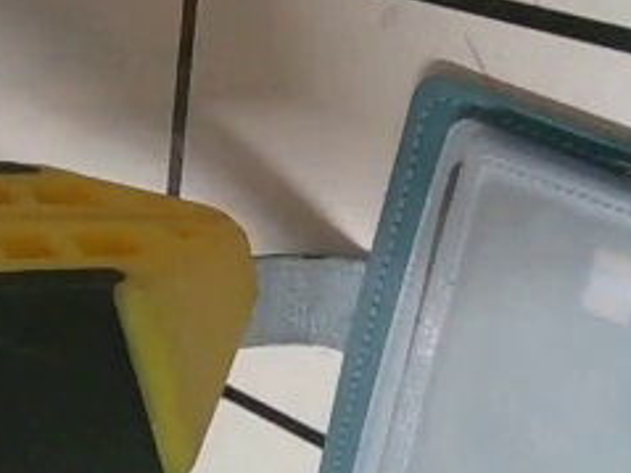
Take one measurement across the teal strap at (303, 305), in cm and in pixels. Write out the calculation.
Actual size ~ 2.0 cm
Edge pixels: (302, 343), (305, 254)
Apparent size = sqrt((305 - 302)**2 + (343 - 254)**2) = 89 px
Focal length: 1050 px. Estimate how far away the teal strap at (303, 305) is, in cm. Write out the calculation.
Distance from the camera = focal length * actual size / apparent size = 1050 * 2.0 / 89 = 23.6 cm
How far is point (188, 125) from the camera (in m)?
0.23
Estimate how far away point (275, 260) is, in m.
0.22
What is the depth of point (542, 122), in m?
0.18
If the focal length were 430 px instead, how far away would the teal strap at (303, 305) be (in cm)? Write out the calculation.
Distance from the camera = focal length * actual size / apparent size = 430 * 2.0 / 89 = 9.7 cm
